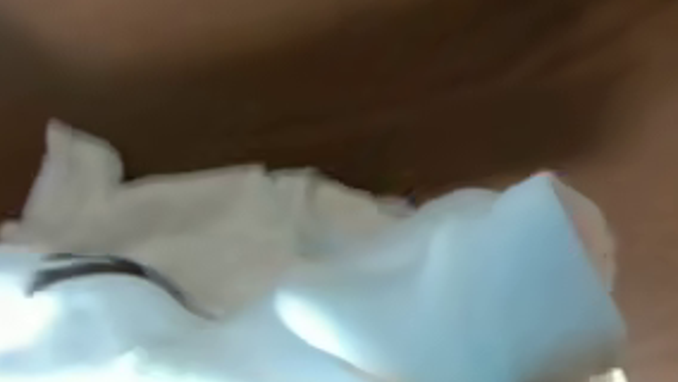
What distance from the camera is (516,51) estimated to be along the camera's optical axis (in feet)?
1.46

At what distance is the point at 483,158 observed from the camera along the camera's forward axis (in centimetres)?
45.3

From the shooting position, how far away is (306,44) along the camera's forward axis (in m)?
0.51

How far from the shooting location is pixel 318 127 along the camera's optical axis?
0.50 metres

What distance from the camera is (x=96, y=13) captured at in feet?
1.90

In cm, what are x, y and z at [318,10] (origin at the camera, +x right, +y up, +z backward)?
(-1.1, 11.6, -50.4)

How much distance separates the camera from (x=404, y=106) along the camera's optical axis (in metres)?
0.48

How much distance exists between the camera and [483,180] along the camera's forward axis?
453mm

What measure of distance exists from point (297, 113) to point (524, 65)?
15.0 centimetres

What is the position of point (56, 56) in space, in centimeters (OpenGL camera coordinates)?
(-19.7, 9.8, -59.3)

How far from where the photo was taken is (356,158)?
48.9 centimetres

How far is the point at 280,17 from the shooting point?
0.52 meters

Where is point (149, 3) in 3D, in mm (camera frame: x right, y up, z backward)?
(-128, 130, -561)
